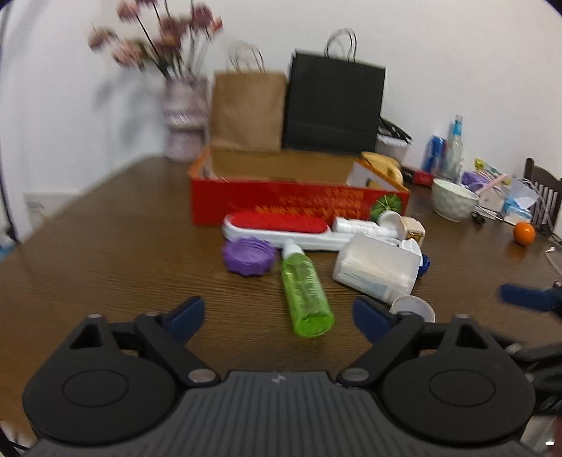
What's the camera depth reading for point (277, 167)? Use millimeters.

546 millimetres

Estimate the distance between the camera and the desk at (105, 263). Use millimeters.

255 millimetres

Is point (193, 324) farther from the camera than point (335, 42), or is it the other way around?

Point (335, 42)

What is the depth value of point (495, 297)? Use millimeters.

264 millimetres

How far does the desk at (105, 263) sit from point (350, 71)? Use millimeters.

679 millimetres

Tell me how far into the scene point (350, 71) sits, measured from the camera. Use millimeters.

571 millimetres

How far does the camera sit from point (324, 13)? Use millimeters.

564 millimetres

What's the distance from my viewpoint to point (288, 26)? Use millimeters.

588 millimetres

